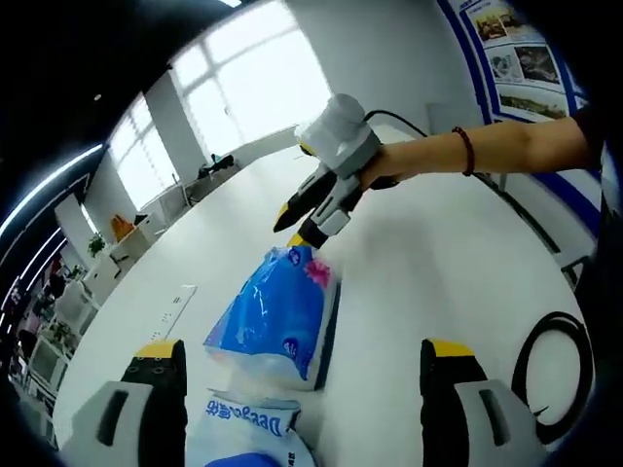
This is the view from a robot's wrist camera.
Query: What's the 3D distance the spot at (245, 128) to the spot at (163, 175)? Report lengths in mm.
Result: Estimated: 1771 millimetres.
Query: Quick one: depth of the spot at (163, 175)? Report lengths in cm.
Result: The camera is 266 centimetres from the spot at (163, 175).
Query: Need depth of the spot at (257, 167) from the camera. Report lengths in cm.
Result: Looks like 124 centimetres.
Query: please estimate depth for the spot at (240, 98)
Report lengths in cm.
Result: Its depth is about 188 centimetres.
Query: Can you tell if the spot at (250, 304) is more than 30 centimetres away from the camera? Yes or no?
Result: No
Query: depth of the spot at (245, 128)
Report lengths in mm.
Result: 2127 millimetres from the camera.
